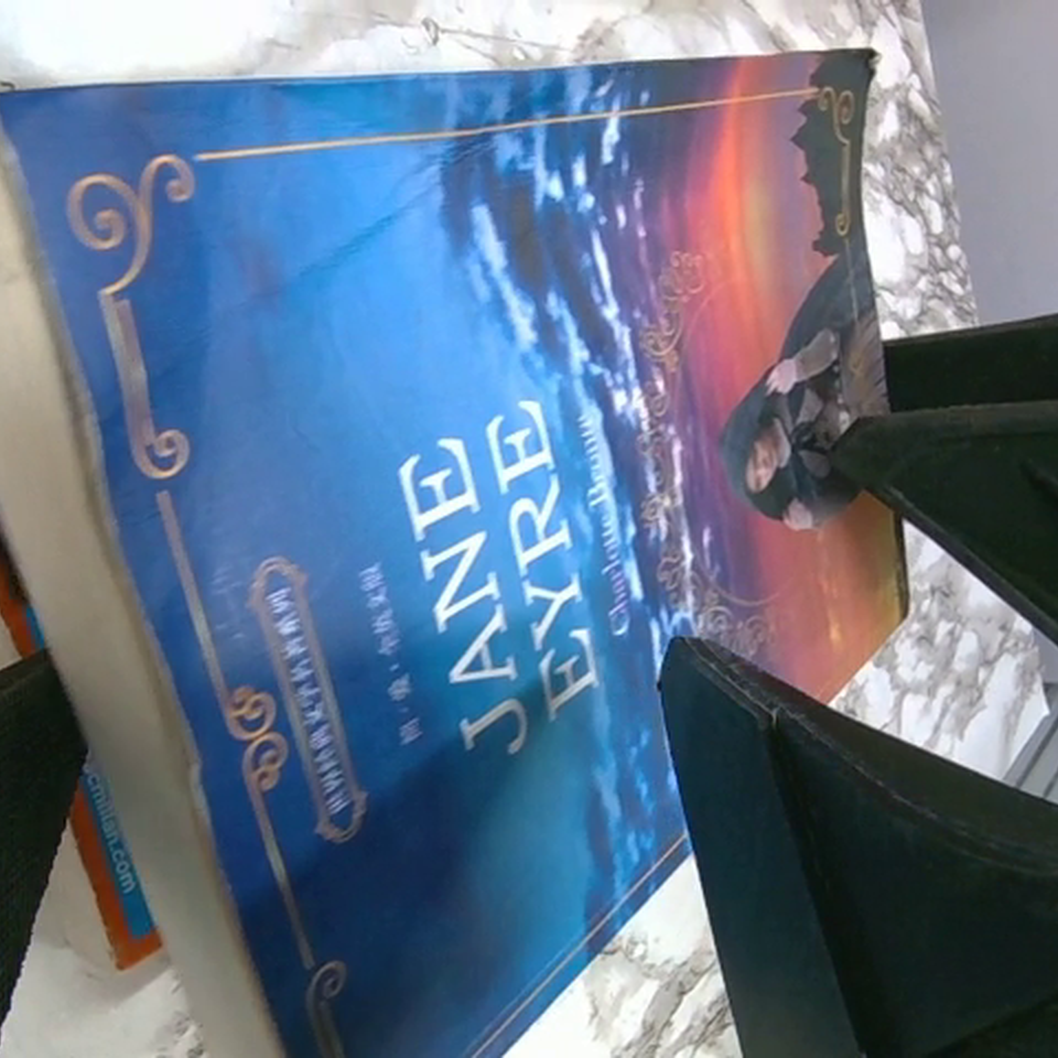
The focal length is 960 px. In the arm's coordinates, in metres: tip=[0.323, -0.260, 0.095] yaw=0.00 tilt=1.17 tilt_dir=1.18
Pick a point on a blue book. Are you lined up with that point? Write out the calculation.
Blue book: at (404, 342)
Spot straight below the gripper: (376, 659)
Error right in the picture ≈ -0.014 m (measured parallel to the ground, though from here the point appears right of the landing spot)
Error up in the picture ≈ 0.042 m
Picture right, in the arm's axes = (cos(yaw), sin(yaw)) = (cos(0.00), sin(0.00)) = (1.000, 0.000)
Picture up, in the arm's axes = (-sin(yaw), cos(yaw)) = (0.000, 1.000)
Move = error right × picture right + error up × picture up = -0.014 × (1.000, 0.000) + 0.042 × (0.000, 1.000) = (-0.014, 0.042) m
Target = tip + move = (0.323, -0.260) + (-0.014, 0.042) = (0.309, -0.218) m
Distance to move = √((-0.014)² + 0.042²) = 0.044 m
Lined up (within 0.02 m)? 0.044 ≥ 0.02, so no
